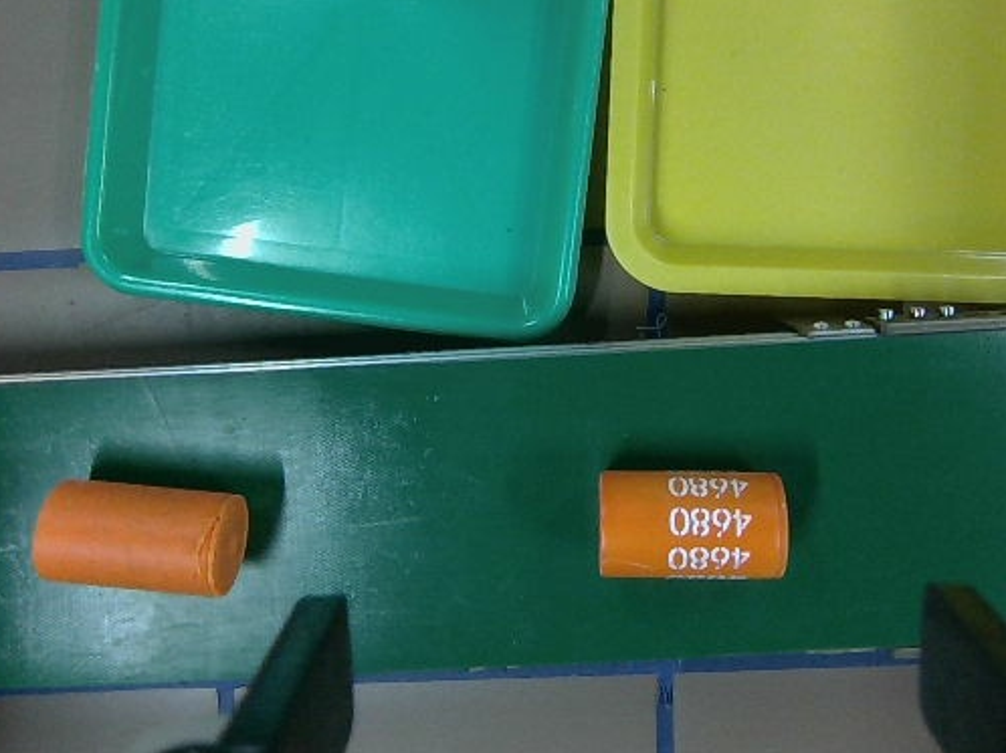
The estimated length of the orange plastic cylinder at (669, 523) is 82 mm.
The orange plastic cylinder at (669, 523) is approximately 46 mm in width.
